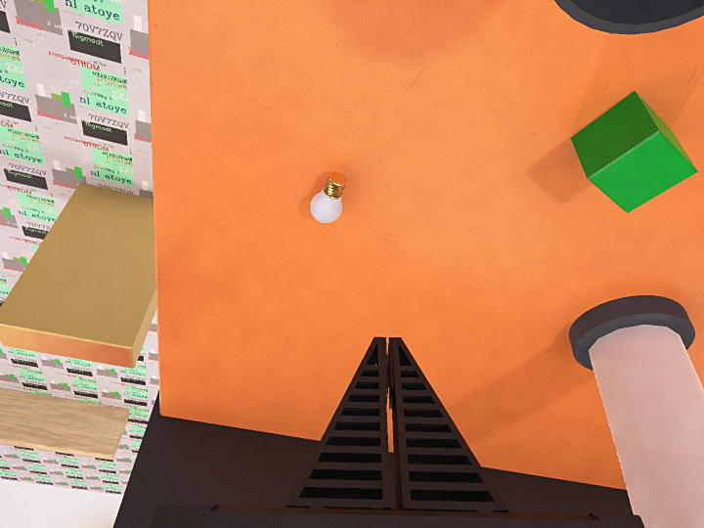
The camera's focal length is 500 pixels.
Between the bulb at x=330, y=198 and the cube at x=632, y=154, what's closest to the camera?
The cube.

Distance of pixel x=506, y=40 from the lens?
Roughly 9.6 inches.

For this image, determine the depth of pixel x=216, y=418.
Roughly 23.6 inches.

